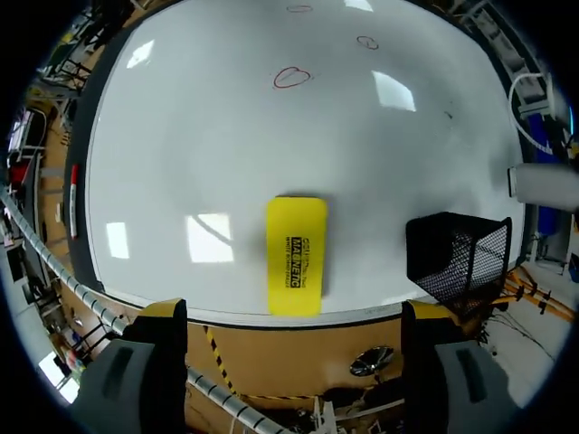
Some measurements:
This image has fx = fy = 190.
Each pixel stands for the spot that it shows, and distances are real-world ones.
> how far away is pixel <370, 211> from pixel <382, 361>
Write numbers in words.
One thousand five hundred thirty-seven millimetres.
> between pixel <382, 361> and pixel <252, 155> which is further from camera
Pixel <382, 361>.
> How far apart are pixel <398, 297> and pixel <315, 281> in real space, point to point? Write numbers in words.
One hundred eighteen millimetres.
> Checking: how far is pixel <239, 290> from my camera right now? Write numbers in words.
One hundred eighty-six millimetres.
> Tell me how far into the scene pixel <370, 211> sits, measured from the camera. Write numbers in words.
One hundred seventy-eight millimetres.
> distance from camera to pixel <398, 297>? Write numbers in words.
One hundred ninety-one millimetres.
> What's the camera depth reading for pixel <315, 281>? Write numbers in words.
One hundred fifty-eight millimetres.
